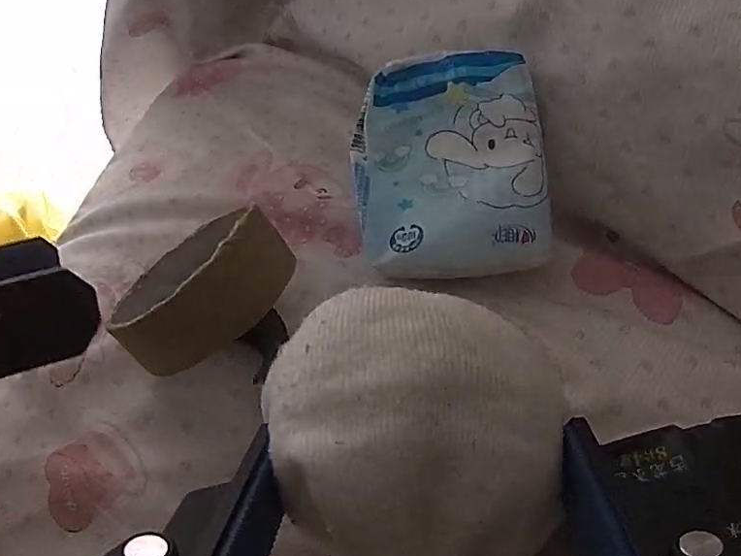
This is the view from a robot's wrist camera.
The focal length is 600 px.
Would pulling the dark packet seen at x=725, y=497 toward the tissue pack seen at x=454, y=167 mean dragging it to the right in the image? No
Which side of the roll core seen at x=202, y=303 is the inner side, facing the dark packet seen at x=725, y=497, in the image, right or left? Right
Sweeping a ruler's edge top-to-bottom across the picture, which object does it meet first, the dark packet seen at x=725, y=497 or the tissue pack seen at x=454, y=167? The tissue pack
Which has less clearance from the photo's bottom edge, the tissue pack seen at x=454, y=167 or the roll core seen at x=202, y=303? The roll core
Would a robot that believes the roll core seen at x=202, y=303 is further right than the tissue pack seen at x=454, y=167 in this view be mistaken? Yes
